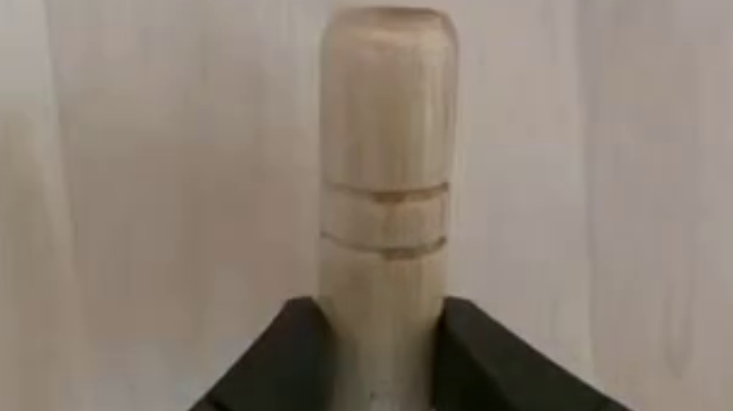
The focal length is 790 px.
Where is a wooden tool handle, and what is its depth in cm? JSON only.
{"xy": [385, 54], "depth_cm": 8.5}
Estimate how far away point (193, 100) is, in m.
0.128
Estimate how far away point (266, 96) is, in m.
0.131
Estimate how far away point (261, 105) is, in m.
0.131
